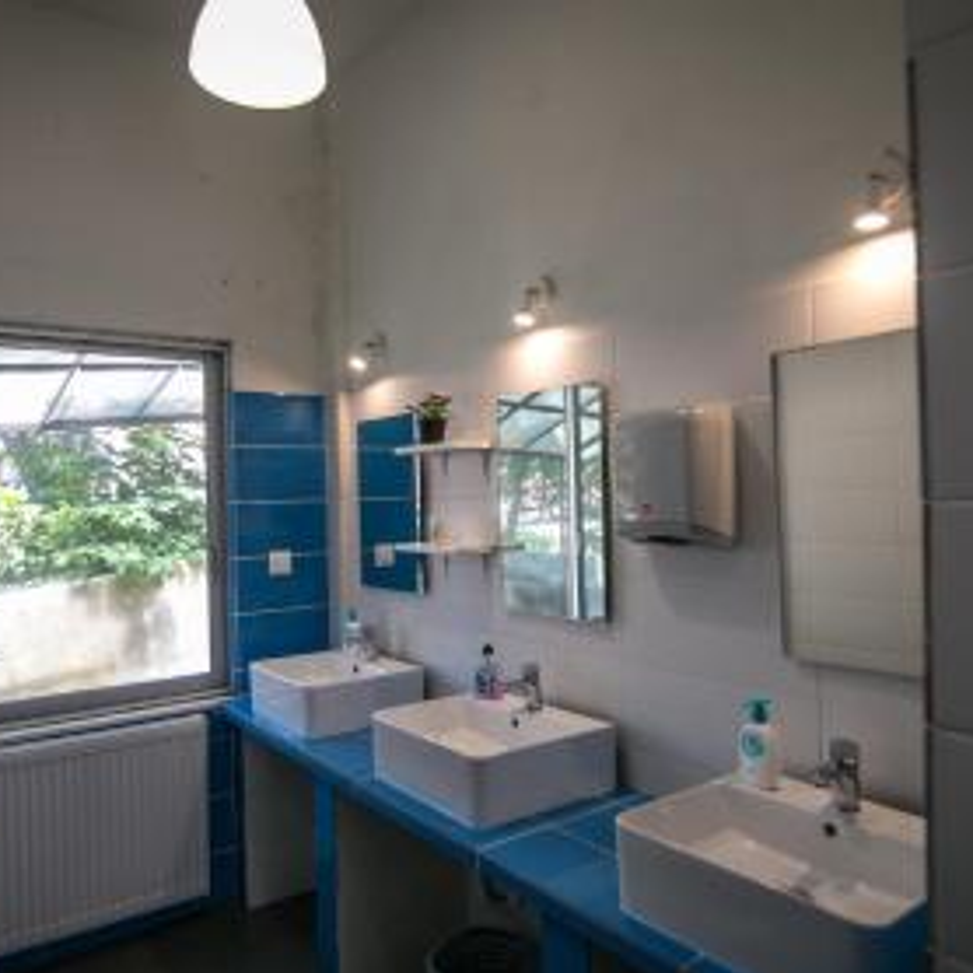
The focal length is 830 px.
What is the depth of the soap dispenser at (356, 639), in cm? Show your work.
Endpoints: (348, 607), (360, 670)
Physical span ≈ 23.5 cm
Span in the image = √((360 − 348)² + (670 − 607)²) = 64 px
Depth = focal length × physical span / span in the image = 830 × 23.5 / 64 = 304.8 cm
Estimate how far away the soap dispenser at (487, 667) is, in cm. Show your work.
Endpoints: (488, 641), (488, 699)
Physical span ≈ 16.7 cm
Span in the image = 699 − 641 = 58 px
Depth = focal length × physical span / span in the image = 830 × 16.7 / 58 = 239.0 cm
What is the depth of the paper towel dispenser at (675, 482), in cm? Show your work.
Endpoints: (680, 407), (680, 543)
Physical span ≈ 29.3 cm
Span in the image = 543 − 407 = 136 px
Depth = focal length × physical span / span in the image = 830 × 29.3 / 136 = 178.8 cm
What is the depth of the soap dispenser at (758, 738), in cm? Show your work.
Endpoints: (758, 698), (758, 788)
Physical span ≈ 18.0 cm
Span in the image = 788 − 698 = 90 px
Depth = focal length × physical span / span in the image = 830 × 18.0 / 90 = 166.0 cm
